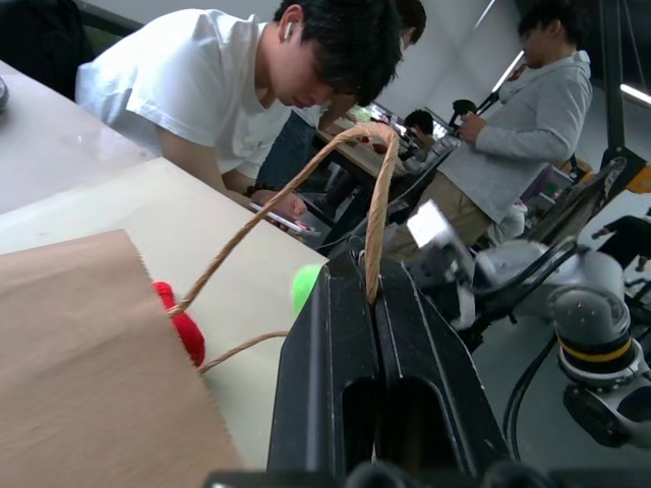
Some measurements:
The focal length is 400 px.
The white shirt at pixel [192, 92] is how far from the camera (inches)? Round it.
approximately 27 in
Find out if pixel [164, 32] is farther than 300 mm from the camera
yes
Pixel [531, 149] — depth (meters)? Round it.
approximately 1.19 m
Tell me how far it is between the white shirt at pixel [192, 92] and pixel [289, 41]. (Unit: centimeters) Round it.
approximately 19 cm
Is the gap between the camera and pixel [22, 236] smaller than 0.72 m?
yes
